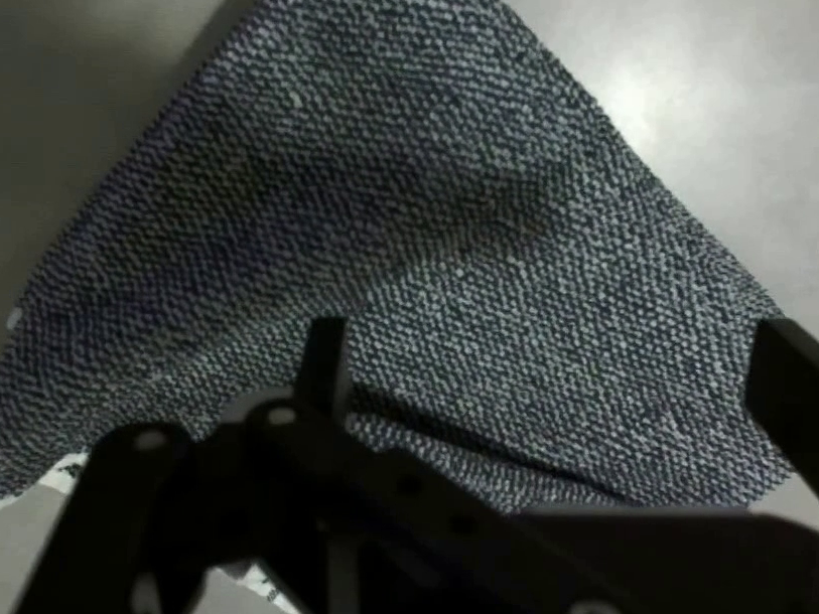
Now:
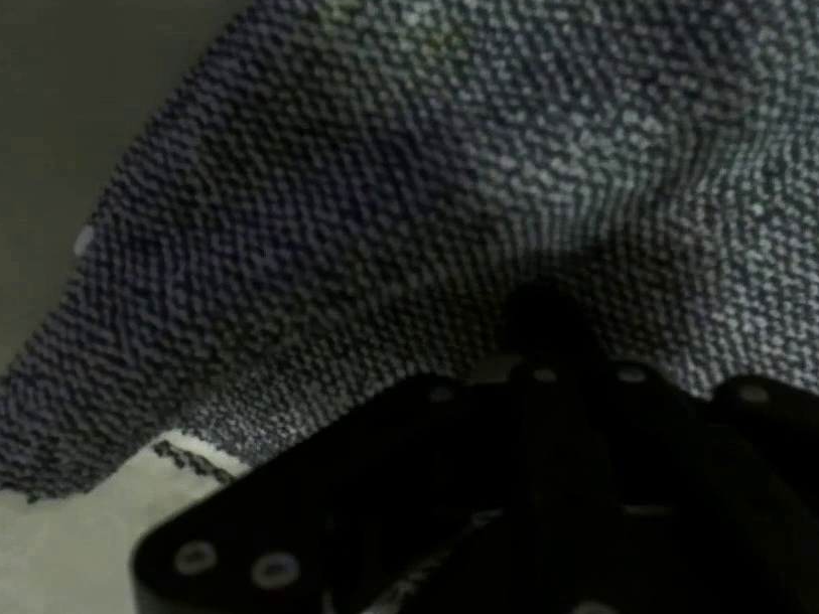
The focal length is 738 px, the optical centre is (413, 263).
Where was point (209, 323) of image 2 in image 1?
[99, 365]
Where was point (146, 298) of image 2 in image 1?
[58, 352]
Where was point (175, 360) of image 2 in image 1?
[78, 392]
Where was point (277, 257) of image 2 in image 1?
[143, 319]
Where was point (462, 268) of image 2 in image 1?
[266, 321]
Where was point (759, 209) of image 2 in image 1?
[460, 273]
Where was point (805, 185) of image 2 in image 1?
[484, 257]
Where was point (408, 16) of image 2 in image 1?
[227, 166]
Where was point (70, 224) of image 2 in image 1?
out of view
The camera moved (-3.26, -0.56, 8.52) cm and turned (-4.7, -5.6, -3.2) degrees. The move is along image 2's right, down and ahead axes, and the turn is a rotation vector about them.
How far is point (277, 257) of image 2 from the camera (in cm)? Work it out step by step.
Same point in image 1: (143, 319)
Lens distortion: small
With the camera's turn undone = (143, 319) rotated by (4.7, 5.6, 3.2) degrees = (222, 245)
Parallax in x = 222 - 277 = -55 px
Pixels from centre = 222 - 413 = -191 px
Depth = (focal length * move right - pixels from centre * move ahead) / parallax = (738 * (-3.26) - (-191) * 8.52) / (-55) = (-2405.88 - (-1627.32)) / (-55) = -778.56 / (-55) = 14.2 cm
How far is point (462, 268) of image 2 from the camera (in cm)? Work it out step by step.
Same point in image 1: (266, 321)
Lens distortion: small
With the camera's turn undone = (266, 321) rotated by (4.7, 5.6, 3.2) degrees = (339, 254)
Parallax in x = 339 - 462 = -123 px
Pixels from centre = 339 - 413 = -74 px
Depth = (focal length * move right - pixels from centre * move ahead) / parallax = (738 * (-3.26) - (-74) * 8.52) / (-123) = (-2405.88 - (-630.48)) / (-123) = -1775.4 / (-123) = 14.4 cm
